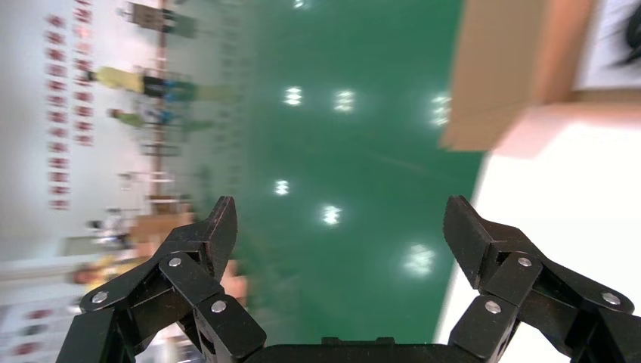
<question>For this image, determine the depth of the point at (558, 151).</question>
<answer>30.1cm</answer>
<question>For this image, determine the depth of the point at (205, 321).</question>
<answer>8.3cm</answer>
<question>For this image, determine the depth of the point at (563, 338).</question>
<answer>9.8cm</answer>
